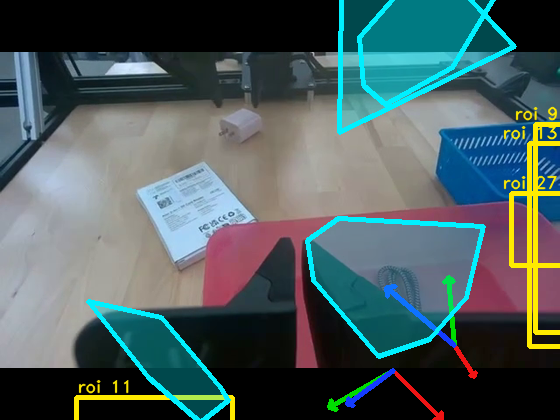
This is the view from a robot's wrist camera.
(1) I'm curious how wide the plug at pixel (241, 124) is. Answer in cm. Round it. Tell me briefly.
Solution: That'd be about 4 centimetres.
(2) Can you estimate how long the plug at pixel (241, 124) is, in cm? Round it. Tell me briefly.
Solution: Approximately 6 centimetres.
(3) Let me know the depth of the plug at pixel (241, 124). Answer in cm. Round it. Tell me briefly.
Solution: It's 39 centimetres away.
